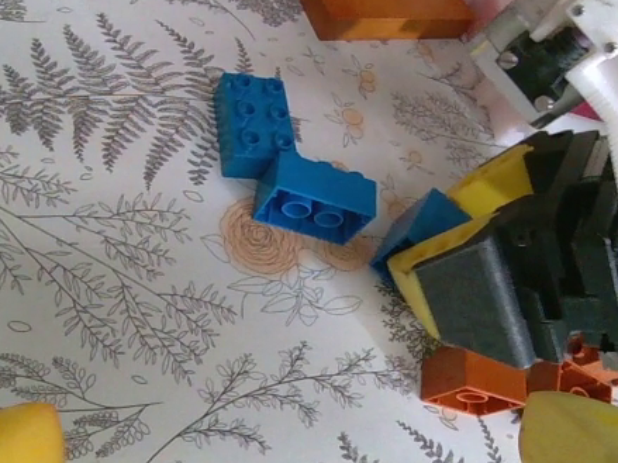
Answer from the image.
Would you mind estimating how wide the blue lego at (255, 131) is?
About 36 mm
distance camera the orange lego at (465, 382)
About 222 mm
How much distance lies between the blue lego at (255, 131) and the orange lego at (465, 382), point to point?
About 139 mm
